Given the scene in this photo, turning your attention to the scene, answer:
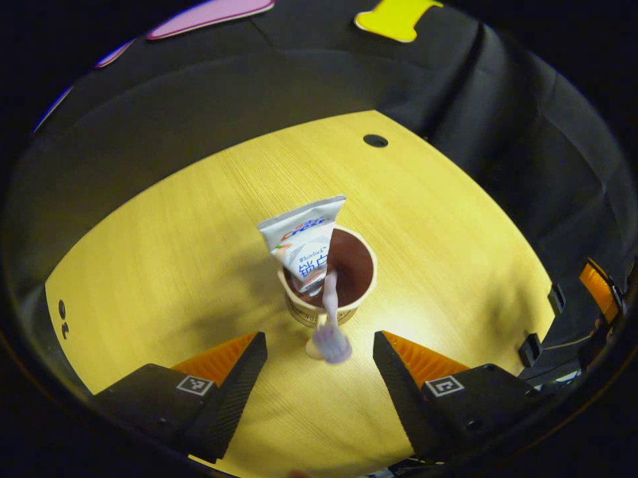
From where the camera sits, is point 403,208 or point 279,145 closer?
point 403,208

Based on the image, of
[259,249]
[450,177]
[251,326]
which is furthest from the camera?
[450,177]

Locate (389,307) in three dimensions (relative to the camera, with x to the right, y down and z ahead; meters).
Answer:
(0.087, 0.094, 0.239)

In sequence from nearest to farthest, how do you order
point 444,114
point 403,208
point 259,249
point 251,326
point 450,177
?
point 251,326
point 259,249
point 403,208
point 450,177
point 444,114

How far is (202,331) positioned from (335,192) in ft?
0.961

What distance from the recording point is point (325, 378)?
194 millimetres

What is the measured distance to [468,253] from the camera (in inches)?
10.68

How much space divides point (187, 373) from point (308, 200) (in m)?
0.283

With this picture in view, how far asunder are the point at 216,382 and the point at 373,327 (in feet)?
0.651

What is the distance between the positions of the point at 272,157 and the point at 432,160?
333 mm

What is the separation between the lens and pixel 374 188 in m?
0.330

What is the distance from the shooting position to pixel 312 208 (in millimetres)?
102

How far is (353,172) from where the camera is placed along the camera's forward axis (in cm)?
34.6

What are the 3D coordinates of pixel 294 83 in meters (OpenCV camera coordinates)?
(-0.041, -0.291, 0.260)

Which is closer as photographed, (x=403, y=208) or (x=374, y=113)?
(x=403, y=208)

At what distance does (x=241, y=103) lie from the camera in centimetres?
25.1

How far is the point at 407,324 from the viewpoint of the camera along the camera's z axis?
227 mm

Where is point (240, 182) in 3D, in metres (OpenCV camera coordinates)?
(-0.128, -0.105, 0.323)

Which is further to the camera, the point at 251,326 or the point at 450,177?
the point at 450,177

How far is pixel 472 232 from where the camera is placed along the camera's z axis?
0.959 feet

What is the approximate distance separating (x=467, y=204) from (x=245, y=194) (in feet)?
1.294

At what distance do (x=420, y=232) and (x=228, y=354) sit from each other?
29.2 centimetres

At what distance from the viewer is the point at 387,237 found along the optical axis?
286 mm
